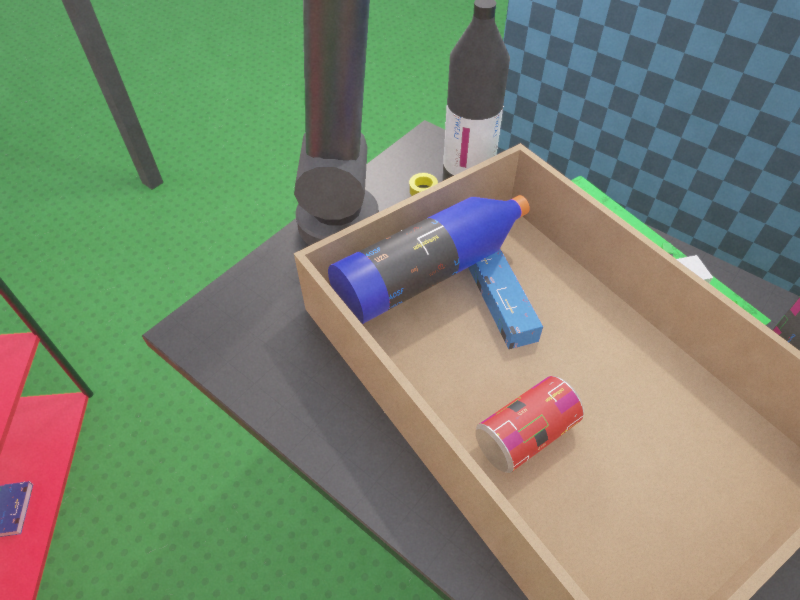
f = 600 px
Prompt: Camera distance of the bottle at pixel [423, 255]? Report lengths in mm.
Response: 790 millimeters or so.

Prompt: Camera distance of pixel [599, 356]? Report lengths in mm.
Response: 832 millimeters or so.

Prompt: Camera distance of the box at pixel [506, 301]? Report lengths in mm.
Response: 846 millimeters or so.

